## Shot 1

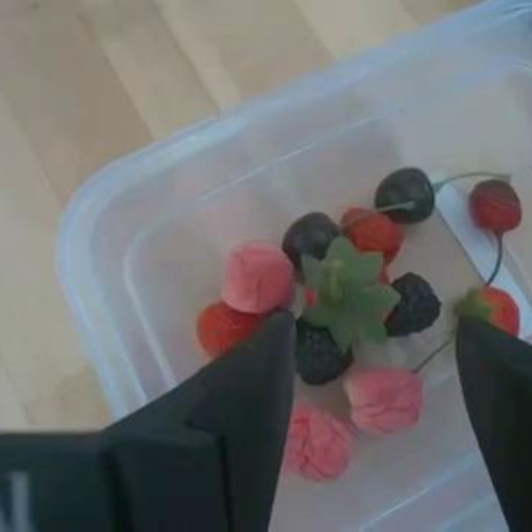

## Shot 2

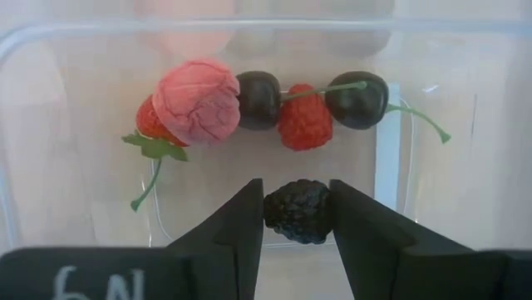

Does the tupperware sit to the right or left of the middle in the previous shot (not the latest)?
right

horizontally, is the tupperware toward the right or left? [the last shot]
left

